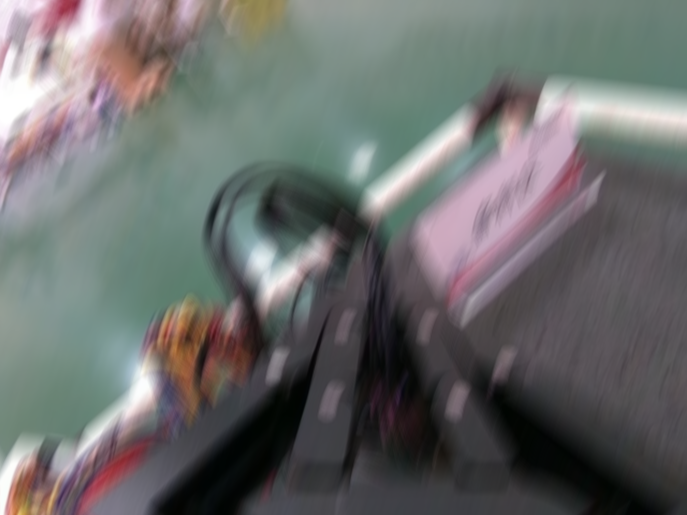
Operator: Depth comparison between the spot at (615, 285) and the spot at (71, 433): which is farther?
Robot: spot at (71, 433)
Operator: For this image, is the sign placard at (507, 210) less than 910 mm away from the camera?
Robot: yes
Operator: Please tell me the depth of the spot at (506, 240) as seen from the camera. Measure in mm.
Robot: 514
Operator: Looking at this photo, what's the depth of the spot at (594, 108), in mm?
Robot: 506
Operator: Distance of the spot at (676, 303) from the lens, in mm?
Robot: 409
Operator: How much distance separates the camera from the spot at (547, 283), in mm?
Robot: 480
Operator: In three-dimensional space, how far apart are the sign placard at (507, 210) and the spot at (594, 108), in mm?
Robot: 151
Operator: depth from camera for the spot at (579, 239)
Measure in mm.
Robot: 501
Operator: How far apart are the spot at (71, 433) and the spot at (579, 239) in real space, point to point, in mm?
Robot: 2460
